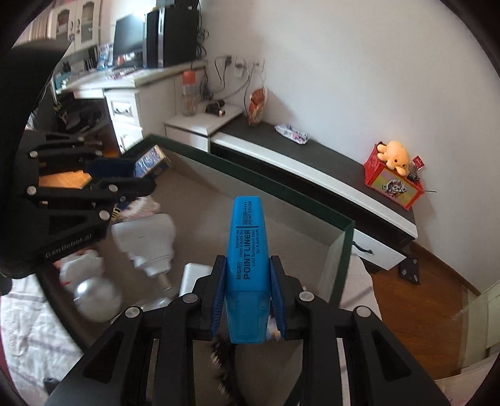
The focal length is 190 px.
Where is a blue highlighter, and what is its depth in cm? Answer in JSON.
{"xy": [247, 271], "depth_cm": 10.4}
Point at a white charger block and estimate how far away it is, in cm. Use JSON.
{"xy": [193, 271], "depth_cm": 14.3}
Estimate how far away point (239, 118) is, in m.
1.047
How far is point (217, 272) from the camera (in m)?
0.096
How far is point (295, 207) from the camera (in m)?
0.206
